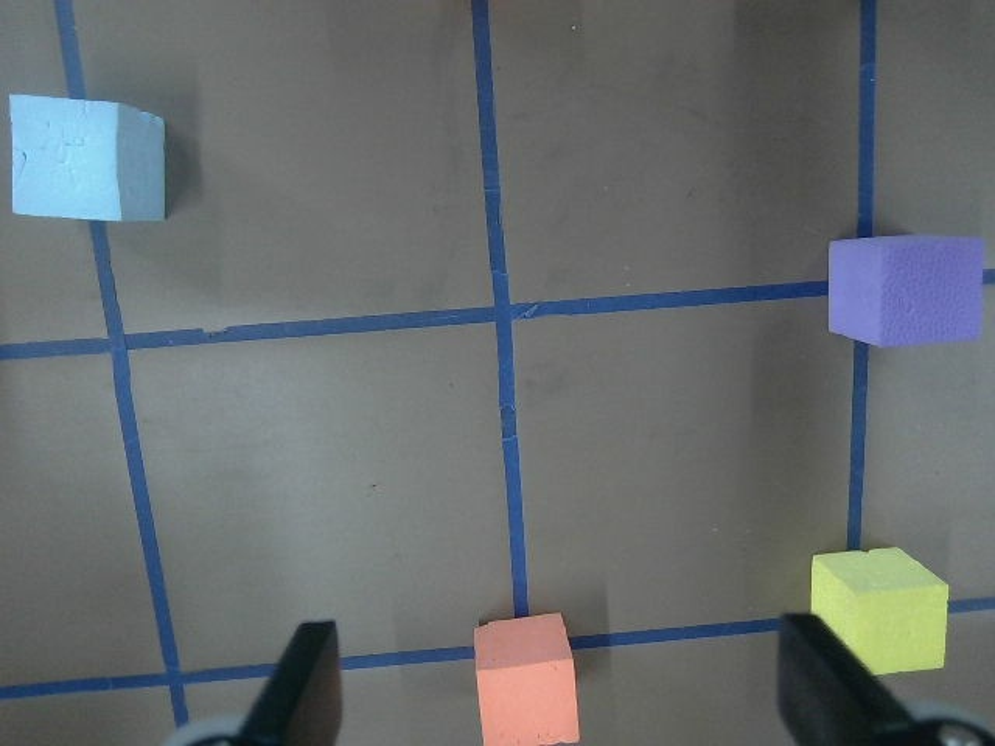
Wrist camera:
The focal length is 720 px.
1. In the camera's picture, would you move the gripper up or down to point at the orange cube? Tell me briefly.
Down.
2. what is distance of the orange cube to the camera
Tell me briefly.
It's about 17.6 inches away.
